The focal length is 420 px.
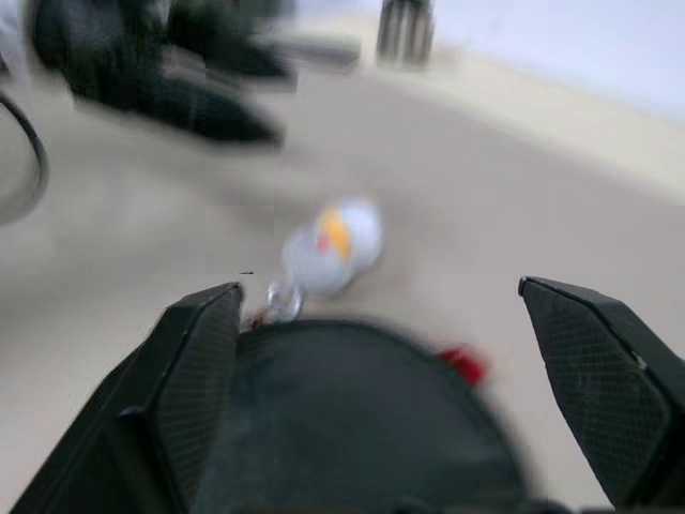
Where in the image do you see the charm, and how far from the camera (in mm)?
(331, 245), 245 mm

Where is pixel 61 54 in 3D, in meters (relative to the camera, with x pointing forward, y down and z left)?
(0.192, -0.093, 0.127)

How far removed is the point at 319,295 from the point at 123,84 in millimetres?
149

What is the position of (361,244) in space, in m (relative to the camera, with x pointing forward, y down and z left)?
(0.254, -0.007, -0.014)

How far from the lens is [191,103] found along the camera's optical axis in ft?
0.641

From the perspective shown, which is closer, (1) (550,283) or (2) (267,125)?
(1) (550,283)

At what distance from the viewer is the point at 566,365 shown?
8.4 cm

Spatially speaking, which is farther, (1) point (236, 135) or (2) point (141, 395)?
(1) point (236, 135)

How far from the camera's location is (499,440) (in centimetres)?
19.1

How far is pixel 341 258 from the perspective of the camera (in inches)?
9.66

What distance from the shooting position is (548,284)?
0.095 m

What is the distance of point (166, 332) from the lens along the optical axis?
7.3cm

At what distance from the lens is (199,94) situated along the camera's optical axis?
0.195 meters

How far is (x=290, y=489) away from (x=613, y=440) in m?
0.144

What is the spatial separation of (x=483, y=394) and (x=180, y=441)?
178 millimetres

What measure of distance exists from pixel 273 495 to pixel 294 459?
1.7cm

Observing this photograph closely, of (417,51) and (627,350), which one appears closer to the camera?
(627,350)

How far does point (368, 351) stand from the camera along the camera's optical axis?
8.78 inches

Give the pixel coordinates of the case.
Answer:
(353,418)
